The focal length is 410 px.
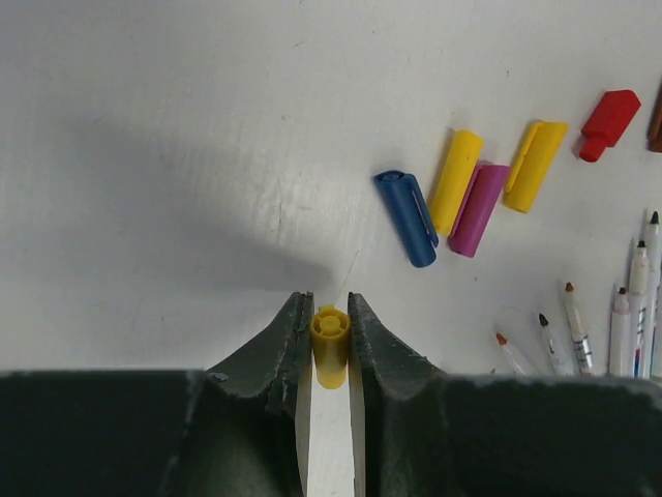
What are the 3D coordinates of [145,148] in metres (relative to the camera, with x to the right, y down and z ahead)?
(-0.058, -0.032, 0.125)

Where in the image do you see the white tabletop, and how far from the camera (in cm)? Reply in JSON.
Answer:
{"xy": [155, 155], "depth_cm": 12.7}

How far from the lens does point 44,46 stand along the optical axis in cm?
10.9

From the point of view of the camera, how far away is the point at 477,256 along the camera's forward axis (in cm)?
18.8

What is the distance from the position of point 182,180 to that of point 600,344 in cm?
25.2

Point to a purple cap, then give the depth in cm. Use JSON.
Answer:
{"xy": [478, 208], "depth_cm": 17.0}

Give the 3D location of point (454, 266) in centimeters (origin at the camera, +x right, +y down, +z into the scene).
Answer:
(5.6, 0.6, 18.4)

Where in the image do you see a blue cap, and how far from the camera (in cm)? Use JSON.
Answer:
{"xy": [405, 217], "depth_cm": 15.7}

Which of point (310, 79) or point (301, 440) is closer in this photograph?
point (301, 440)

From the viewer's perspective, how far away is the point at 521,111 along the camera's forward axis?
17.7cm

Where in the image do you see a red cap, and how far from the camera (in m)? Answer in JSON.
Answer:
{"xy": [608, 124], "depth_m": 0.185}

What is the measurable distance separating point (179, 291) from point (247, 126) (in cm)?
6.1

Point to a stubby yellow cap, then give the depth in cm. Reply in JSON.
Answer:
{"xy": [330, 347], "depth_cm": 12.0}

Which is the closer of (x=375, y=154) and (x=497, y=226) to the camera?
(x=375, y=154)

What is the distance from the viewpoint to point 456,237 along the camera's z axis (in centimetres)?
17.4

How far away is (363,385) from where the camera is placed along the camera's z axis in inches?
2.73

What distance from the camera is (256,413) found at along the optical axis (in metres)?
0.05

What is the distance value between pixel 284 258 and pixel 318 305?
25 mm

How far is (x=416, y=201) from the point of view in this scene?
6.17 inches

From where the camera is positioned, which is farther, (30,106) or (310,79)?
(310,79)

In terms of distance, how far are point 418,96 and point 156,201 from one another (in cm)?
10.3

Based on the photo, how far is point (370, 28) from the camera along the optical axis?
14.3cm
